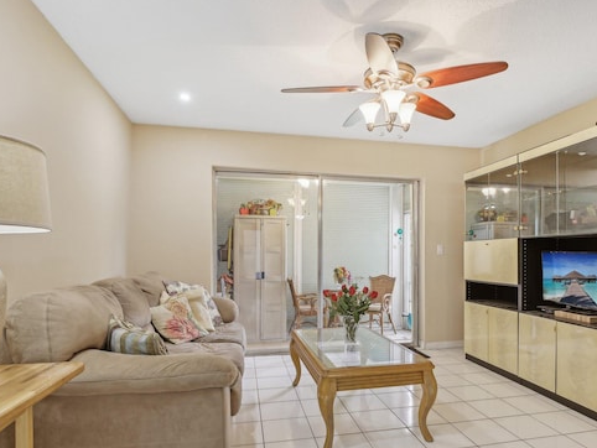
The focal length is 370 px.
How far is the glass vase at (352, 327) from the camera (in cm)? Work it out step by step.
Opposite edges: (351, 316), (351, 342)
Physical size: about 20.1 cm
Apparent size = 342 - 316 = 26 px
Depth = focal length * physical size / apparent size = 370 * 20.1 / 26 = 286.0 cm
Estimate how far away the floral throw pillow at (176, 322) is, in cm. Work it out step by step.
Opposite edges: (150, 310), (201, 336)
Physical size: about 43.6 cm
Apparent size = sqrt((201 - 150)^2 + (336 - 310)^2) = 57 px
Depth = focal length * physical size / apparent size = 370 * 43.6 / 57 = 283.0 cm
